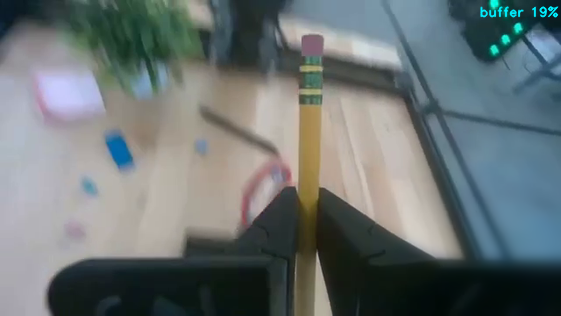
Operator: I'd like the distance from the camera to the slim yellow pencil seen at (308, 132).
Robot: About 9.8 centimetres
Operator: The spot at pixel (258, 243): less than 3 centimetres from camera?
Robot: No
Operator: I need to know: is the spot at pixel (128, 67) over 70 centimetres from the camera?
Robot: No
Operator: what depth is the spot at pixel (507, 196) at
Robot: About 184.4 centimetres
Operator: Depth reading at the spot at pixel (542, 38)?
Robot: About 262.6 centimetres
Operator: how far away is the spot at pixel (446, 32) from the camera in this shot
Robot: About 296.6 centimetres
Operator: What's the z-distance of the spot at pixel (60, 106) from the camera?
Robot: About 38.4 centimetres
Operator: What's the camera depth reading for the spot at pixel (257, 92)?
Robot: About 51.5 centimetres
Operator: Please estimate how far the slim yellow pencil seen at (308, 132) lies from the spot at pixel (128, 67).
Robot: About 34.4 centimetres
